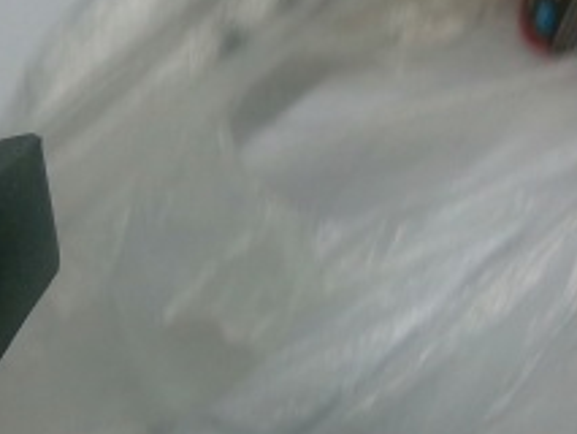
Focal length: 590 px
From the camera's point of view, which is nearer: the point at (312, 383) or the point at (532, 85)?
Pretty sure it's the point at (312, 383).

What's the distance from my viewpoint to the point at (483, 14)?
Around 0.221 m.

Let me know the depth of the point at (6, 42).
Depth: 0.233 m.

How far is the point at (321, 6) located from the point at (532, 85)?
Roughly 0.087 m.

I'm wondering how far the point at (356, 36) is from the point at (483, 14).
Roughly 0.050 m in a straight line.

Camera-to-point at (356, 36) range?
It's 0.221 m away.

